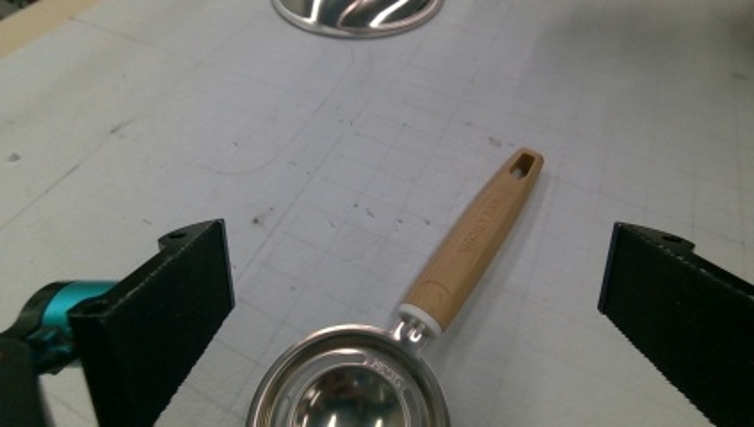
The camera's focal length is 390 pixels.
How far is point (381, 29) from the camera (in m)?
0.30
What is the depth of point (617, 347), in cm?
16.6
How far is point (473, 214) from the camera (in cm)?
18.6
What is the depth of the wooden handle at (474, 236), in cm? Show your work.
Real span ≈ 2.3 cm
Endpoints: (455, 223), (496, 251)
Span in the image = √((496 − 455)² + (251 − 223)²) = 50 px
Depth = focal length × real span / span in the image = 390 × 2.3 / 50 = 17.9 cm
